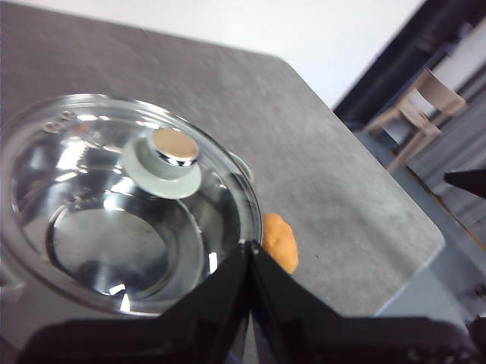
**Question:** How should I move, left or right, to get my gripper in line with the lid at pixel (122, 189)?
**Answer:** Left.

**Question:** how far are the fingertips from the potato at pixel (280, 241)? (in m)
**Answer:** Approximately 0.36 meters.

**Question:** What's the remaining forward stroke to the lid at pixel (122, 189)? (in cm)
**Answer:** Approximately 27 centimeters.

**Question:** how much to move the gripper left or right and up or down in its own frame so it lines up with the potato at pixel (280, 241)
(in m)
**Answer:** 0.04 meters to the right, 0.18 meters down.

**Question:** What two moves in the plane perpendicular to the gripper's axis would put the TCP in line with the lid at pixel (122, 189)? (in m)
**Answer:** 0.15 meters to the left, 0.08 meters down.

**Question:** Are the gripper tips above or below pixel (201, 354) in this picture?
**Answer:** Above.

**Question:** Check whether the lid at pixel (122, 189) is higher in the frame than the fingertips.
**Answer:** Yes.

